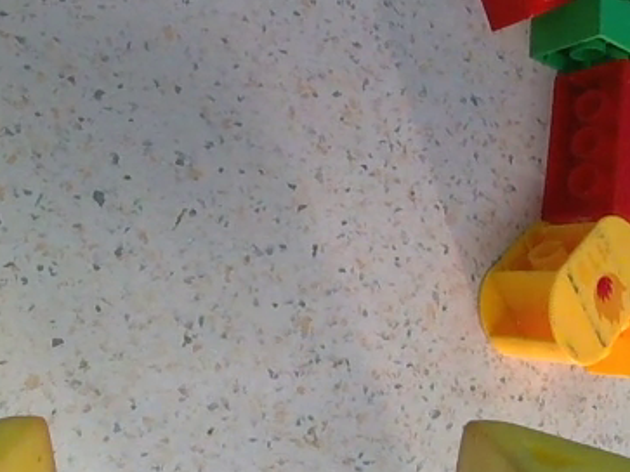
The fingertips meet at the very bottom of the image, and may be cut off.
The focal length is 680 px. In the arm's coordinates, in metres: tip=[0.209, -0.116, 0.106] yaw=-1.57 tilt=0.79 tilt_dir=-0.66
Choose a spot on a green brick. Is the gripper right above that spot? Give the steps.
Green brick: at (594, 30)
Spot straight below the gripper: (59, 377)
Gap right in the image: about 0.191 m
Gap up in the image: about 0.123 m
Image right, in the arm's axes = (cos(yaw), sin(yaw)) = (cos(-1.57), sin(-1.57)) = (0.001, -1.000)
Image up, in the arm's axes = (-sin(yaw), cos(yaw)) = (1.000, 0.001)
Move = gap right * image right + gap up * image up = 0.191 * (0.001, -1.000) + 0.123 * (1.000, 0.001) = (0.123, -0.191) m
New position = tip + move = (0.209, -0.116) + (0.123, -0.191) = (0.332, -0.307) m
Length of the move = sqrt(0.123^2 + (-0.191)^2) = 0.227 m
Lined up (within 0.02 m)? 0.227 >= 0.02, so no
